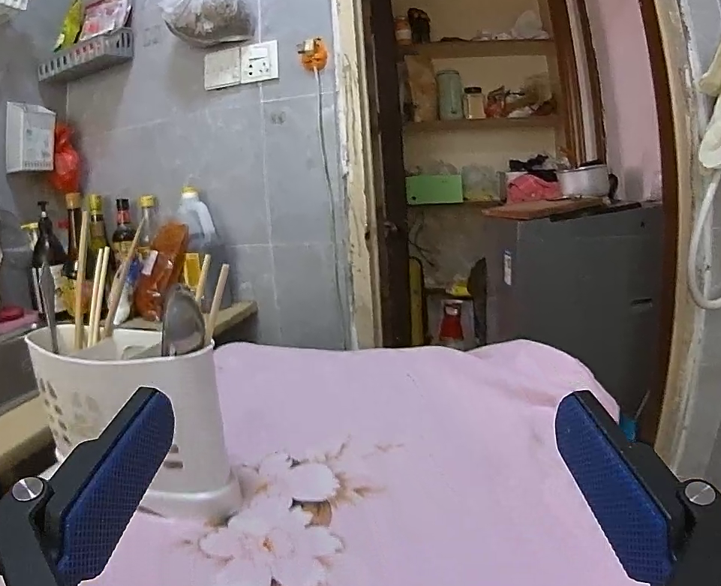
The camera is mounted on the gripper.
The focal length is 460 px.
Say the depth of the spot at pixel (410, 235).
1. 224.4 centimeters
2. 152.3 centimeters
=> 1.
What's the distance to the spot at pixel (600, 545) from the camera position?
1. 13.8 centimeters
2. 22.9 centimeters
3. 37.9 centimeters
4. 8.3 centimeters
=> 2.
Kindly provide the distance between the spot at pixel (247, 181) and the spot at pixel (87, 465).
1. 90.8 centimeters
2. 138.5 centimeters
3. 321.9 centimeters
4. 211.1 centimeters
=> 1.
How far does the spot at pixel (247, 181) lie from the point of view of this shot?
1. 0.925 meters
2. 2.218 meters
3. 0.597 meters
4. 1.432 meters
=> 1.
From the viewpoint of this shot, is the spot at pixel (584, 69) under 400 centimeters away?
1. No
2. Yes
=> 2.
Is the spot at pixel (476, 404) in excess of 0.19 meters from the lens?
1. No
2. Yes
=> 2.
